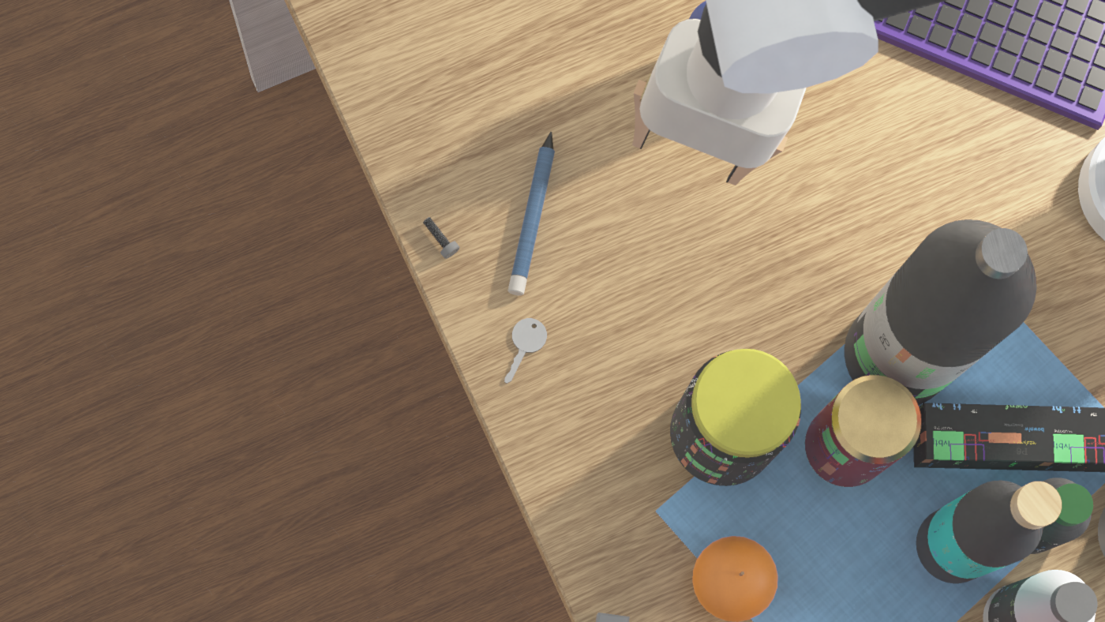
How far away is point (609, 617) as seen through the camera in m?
1.483

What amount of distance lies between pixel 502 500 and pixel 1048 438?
940 millimetres

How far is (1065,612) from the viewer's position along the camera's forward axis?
137.8 cm

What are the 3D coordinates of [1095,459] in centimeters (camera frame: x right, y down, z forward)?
(42.0, 11.4, 151.1)

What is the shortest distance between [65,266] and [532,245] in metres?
0.993

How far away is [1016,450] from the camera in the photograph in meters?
1.510

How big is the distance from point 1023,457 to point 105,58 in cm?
137.7

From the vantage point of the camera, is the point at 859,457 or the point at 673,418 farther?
the point at 673,418

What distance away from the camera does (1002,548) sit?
4.503 feet

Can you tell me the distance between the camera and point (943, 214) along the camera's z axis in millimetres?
1598

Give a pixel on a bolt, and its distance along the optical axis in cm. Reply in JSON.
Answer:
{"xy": [441, 239], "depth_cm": 156.1}

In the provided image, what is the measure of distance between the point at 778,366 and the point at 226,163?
1.165m

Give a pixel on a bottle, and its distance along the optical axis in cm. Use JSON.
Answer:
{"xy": [986, 530], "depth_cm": 137.0}

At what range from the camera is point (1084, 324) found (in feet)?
5.188

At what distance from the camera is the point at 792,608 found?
1.514 meters

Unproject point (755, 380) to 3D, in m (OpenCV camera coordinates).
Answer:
(0.147, 0.051, 1.416)

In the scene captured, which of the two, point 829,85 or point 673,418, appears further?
point 829,85

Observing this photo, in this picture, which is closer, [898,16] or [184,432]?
[898,16]

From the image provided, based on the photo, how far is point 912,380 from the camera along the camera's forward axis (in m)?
1.459
